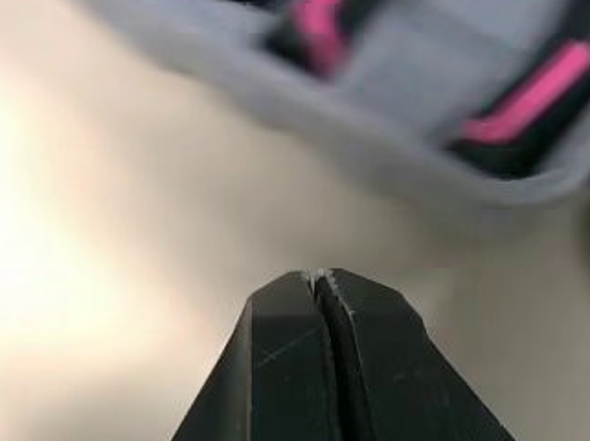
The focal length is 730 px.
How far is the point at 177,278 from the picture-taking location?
12.6 cm

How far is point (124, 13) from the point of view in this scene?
0.143m

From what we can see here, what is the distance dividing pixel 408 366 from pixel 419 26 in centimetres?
8.8

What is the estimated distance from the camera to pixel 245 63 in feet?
0.428

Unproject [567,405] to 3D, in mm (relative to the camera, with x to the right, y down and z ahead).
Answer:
(42, 29, 114)

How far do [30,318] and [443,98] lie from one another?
0.084 meters

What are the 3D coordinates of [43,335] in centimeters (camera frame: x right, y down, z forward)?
(-4.4, 2.0, 12.2)

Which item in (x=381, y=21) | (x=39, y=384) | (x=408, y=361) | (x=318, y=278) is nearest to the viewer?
(x=408, y=361)

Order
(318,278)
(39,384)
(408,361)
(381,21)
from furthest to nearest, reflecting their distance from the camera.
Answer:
(381,21)
(39,384)
(318,278)
(408,361)

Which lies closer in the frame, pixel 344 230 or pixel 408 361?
pixel 408 361

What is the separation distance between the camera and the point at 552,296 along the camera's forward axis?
0.400 feet

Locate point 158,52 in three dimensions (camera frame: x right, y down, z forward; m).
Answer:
(-0.027, -0.034, 0.145)

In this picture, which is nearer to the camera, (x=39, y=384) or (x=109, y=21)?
(x=39, y=384)

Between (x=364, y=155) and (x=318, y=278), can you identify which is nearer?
(x=318, y=278)

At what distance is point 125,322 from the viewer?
123 mm

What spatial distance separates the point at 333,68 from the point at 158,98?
0.118 ft

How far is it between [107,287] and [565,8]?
3.96 inches

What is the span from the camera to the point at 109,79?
0.147 metres

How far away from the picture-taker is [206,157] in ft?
0.452

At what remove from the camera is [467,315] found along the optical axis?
0.121m

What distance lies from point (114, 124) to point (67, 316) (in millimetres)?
41

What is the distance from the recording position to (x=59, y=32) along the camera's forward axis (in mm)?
154

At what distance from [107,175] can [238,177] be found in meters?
0.025
